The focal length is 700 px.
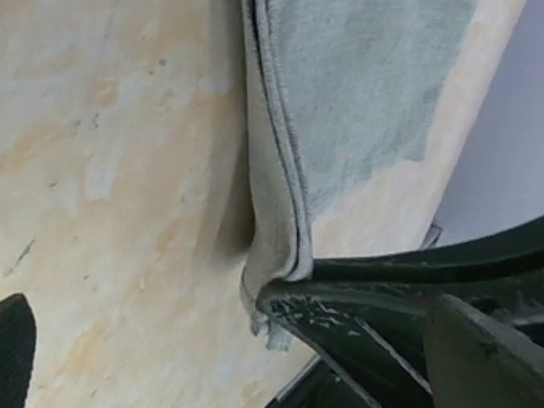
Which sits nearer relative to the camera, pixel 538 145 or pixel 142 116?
pixel 142 116

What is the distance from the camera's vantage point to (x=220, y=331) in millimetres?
337

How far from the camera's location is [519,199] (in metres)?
0.762

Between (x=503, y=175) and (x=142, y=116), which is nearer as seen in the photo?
(x=142, y=116)

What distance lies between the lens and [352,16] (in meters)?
0.292

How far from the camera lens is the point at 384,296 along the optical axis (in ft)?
0.791

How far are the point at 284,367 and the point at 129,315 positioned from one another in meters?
0.255

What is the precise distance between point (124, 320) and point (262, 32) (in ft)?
0.360

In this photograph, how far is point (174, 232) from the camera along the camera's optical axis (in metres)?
0.247

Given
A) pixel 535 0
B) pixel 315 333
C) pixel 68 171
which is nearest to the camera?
pixel 68 171

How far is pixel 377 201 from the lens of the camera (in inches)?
19.67

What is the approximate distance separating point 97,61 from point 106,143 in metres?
0.026

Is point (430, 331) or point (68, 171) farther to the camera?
point (68, 171)

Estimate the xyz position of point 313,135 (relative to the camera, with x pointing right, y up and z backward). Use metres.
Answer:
(0.018, 0.031, -0.317)

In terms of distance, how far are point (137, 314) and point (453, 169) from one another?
1.732 feet

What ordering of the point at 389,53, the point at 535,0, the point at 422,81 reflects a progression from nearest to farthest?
the point at 389,53, the point at 422,81, the point at 535,0

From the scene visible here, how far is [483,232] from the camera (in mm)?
796

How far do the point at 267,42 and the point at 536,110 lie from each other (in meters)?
0.571

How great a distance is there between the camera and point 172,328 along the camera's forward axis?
286 millimetres

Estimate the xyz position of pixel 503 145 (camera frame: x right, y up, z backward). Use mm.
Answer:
(243, 62, -751)

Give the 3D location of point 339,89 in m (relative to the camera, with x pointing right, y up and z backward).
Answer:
(0.030, 0.052, -0.318)

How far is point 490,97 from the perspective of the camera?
29.19 inches

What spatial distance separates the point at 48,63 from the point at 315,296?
13.0 cm
